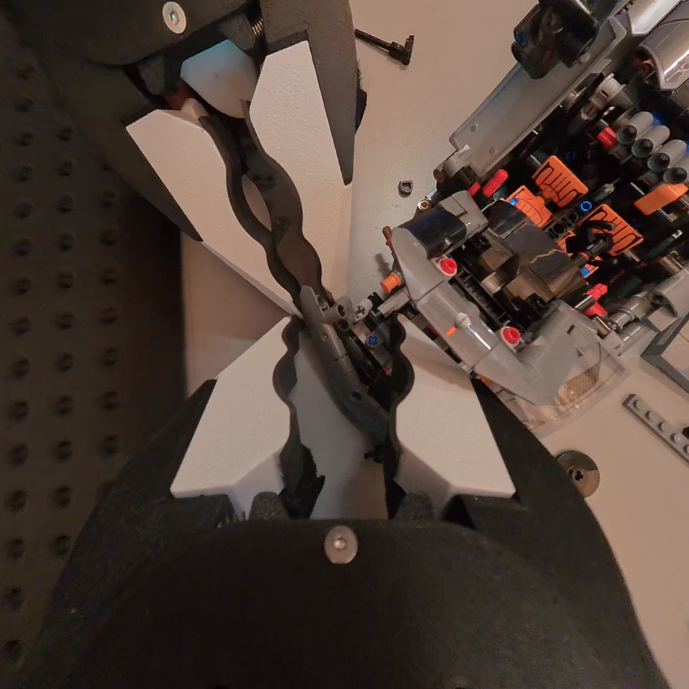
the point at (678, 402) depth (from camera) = 0.157 m
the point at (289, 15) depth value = 0.083 m
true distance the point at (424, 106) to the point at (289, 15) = 0.132 m
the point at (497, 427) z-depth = 0.076 m
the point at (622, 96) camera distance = 0.121 m
